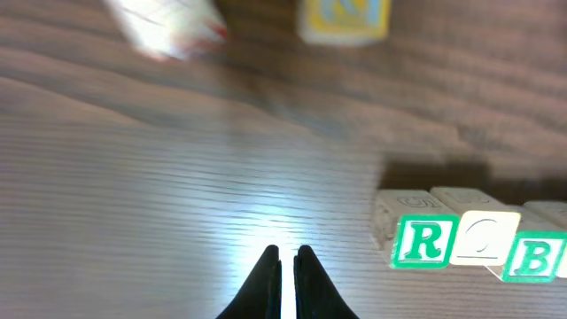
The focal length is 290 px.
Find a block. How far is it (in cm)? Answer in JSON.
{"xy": [489, 222], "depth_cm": 13.8}
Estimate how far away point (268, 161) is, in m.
0.154
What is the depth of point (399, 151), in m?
0.157
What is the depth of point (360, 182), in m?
0.161
